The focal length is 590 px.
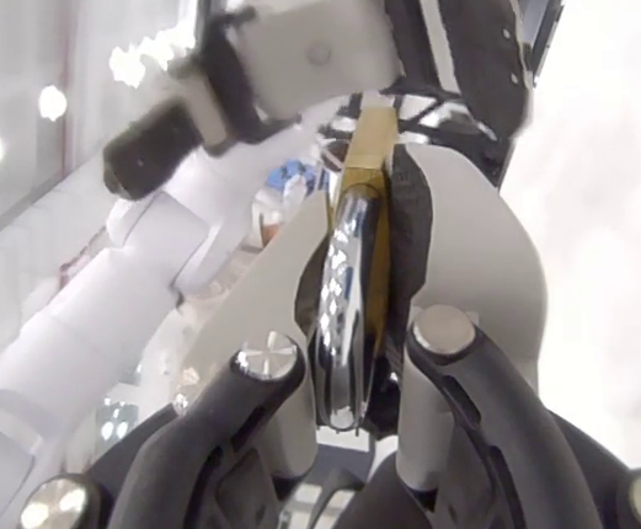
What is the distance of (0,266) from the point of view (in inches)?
217.74

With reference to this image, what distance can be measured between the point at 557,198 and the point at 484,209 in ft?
1.126

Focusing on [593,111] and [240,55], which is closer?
[240,55]

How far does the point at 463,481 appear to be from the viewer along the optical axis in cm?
8.4

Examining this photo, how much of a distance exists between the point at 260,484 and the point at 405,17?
0.539ft

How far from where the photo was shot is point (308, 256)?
108 mm

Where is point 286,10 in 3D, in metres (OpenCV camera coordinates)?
(-0.013, -0.090, 0.203)

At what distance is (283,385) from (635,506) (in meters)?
0.047

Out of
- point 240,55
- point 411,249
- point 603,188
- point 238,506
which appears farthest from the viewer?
point 603,188

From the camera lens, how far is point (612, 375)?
0.318 m

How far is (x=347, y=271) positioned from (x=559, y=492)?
4.8 centimetres

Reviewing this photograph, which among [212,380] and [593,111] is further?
[593,111]

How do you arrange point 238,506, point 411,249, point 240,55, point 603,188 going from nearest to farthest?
1. point 238,506
2. point 411,249
3. point 240,55
4. point 603,188

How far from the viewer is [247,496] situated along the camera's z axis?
0.083 m

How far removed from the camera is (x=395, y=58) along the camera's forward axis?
0.208 meters

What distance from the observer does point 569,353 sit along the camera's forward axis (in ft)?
1.217

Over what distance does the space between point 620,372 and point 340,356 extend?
269mm

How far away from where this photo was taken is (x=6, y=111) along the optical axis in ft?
17.412

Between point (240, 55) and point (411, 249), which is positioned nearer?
point (411, 249)

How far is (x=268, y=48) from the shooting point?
20.8 cm

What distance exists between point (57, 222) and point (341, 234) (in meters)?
6.386

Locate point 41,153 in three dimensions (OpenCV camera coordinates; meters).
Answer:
(-2.701, -1.088, 5.879)

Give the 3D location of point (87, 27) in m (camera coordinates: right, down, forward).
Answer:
(-2.191, -2.227, 5.542)
